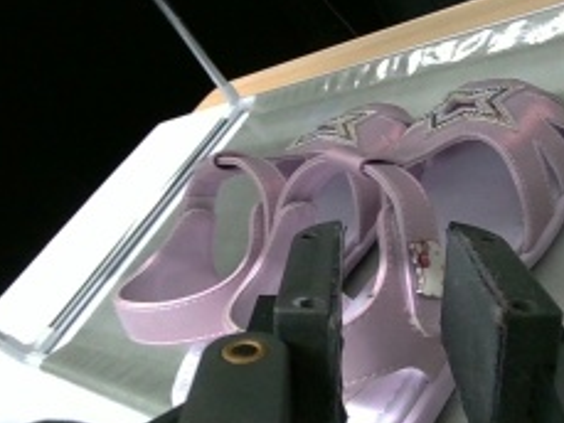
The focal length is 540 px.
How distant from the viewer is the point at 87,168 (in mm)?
1173

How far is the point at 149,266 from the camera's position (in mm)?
216

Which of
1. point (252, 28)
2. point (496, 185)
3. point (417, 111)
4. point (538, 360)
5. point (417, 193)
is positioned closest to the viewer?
point (538, 360)

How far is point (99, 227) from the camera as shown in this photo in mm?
488

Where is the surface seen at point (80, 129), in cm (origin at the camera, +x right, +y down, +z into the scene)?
(-41.2, -17.0, 116.1)

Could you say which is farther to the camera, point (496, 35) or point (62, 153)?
point (62, 153)

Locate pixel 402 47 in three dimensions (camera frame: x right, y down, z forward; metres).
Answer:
(0.086, -0.117, 0.376)

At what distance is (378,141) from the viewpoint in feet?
0.778

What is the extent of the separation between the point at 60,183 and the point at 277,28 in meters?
0.756

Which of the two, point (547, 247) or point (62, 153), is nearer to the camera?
point (547, 247)

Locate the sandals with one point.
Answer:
[375, 227]

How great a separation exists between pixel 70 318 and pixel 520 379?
360 mm

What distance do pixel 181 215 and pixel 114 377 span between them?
0.117 m

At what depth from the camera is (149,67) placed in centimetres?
124.9

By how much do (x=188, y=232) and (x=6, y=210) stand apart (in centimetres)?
98.2

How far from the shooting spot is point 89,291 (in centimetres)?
39.1

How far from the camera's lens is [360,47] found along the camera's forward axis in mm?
443

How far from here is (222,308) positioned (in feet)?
0.590
